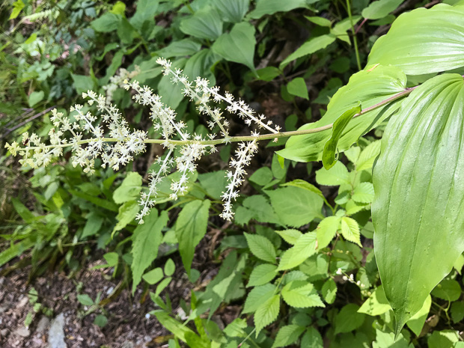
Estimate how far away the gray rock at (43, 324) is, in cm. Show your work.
Edges: (46, 316), (38, 332)
Real span ~ 2.7 cm
Span in the image = sqrt((46 - 38)**2 + (332 - 316)**2) = 18 px
Focal length ~ 490 px
Depth = focal length * real span / span in the image = 490 * 2.7 / 18 = 73.5 cm
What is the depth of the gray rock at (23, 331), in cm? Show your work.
Edges: (14, 331), (30, 331)
Real span ~ 2.4 cm
Span in the image = 30 - 14 = 16 px
Depth = focal length * real span / span in the image = 490 * 2.4 / 16 = 73.5 cm
